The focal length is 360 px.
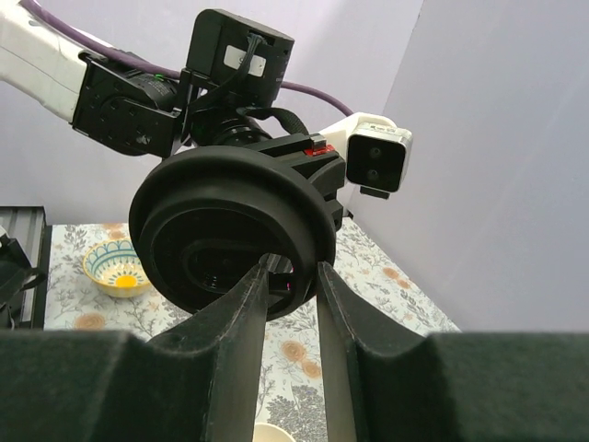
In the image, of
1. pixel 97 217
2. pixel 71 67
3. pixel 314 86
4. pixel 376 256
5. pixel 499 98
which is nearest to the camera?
pixel 71 67

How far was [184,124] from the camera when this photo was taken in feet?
0.91

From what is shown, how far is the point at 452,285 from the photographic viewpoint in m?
0.77

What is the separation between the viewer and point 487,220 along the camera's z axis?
0.70 meters

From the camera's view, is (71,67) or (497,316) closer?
(71,67)

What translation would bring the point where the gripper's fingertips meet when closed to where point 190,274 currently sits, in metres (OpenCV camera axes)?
(-0.043, 0.002, 0.006)

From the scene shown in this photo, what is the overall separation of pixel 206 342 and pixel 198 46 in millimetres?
242

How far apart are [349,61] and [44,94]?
0.68 meters

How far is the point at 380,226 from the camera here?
37.35 inches

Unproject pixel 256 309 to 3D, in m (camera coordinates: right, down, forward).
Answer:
(-0.011, 0.024, 0.103)

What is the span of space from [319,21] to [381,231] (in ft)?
1.68

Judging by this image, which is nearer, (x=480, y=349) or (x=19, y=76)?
(x=480, y=349)

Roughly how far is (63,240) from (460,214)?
0.77 metres

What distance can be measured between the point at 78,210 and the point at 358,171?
66.4 cm

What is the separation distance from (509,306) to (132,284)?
67.1 centimetres

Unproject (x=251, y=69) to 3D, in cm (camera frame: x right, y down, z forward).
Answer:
(-3.0, -10.8, 25.1)

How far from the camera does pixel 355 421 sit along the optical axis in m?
0.06

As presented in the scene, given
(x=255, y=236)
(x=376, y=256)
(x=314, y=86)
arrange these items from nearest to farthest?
(x=255, y=236), (x=314, y=86), (x=376, y=256)

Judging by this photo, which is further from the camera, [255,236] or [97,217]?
[97,217]

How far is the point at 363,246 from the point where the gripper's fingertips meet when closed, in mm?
778

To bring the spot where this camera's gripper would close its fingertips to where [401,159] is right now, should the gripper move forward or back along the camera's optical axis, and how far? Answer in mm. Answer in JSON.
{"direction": "forward", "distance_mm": 102}

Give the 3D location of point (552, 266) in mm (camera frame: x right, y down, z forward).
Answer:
(436, 70, 604)

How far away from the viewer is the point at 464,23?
734mm

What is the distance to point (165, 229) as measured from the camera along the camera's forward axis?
14.1 centimetres

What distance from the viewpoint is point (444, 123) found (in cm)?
78.0

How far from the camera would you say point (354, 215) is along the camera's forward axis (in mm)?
1036

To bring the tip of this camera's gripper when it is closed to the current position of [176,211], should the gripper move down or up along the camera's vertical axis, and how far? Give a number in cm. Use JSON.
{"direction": "up", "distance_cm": 2.4}
